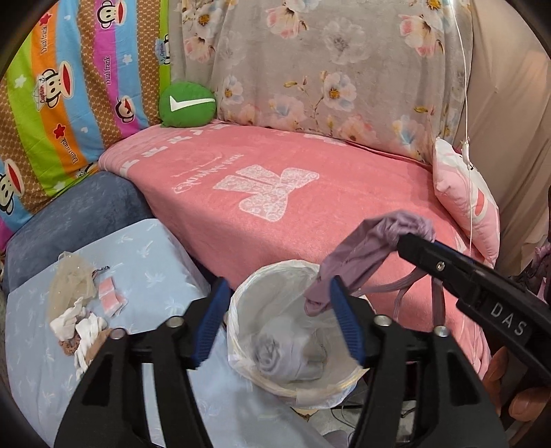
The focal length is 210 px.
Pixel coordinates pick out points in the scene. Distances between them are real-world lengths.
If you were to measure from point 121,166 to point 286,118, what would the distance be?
0.780 m

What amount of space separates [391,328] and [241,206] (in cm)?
42.7

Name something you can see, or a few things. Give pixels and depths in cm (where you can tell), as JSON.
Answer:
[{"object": "round bin", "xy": [241, 303], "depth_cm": 33.6}, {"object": "pale blue cushion", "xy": [155, 262], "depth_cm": 38.2}, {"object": "pink blanket", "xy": [276, 207], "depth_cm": 47.9}, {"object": "pink pillow", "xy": [465, 193]}, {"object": "green round pillow", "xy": [188, 105], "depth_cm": 96.7}]

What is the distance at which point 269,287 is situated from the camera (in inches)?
15.74

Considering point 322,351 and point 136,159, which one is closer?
point 322,351

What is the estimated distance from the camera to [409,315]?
0.330 m

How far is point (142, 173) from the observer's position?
1.981ft

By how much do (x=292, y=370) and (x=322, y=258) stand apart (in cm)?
24.2

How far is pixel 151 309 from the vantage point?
29.9cm

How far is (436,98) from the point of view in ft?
1.725

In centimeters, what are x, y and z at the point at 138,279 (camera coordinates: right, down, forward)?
(-28.1, 10.8, 34.3)

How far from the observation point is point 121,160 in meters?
0.686

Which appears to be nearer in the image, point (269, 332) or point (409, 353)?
point (409, 353)

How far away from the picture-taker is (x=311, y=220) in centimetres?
45.6

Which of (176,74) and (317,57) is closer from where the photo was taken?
(317,57)

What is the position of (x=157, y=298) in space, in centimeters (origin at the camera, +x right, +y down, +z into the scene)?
(-22.2, 13.2, 31.9)

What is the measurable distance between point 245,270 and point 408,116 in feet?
2.700

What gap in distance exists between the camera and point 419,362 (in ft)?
0.200
